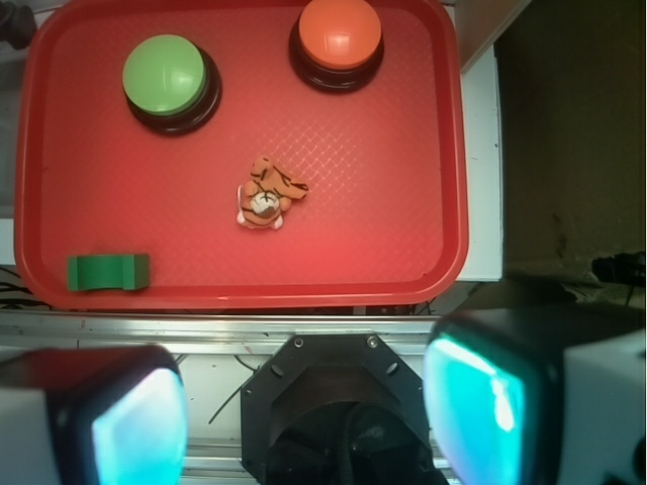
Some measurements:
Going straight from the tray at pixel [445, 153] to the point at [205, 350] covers 276 millimeters.
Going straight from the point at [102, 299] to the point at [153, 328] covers 50 millimeters.
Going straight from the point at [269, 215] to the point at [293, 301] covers 76 millimeters.
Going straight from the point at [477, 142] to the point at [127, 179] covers 324 millimeters.
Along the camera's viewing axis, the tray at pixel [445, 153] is 300 millimeters out.
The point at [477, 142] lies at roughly 306 millimeters from the camera.
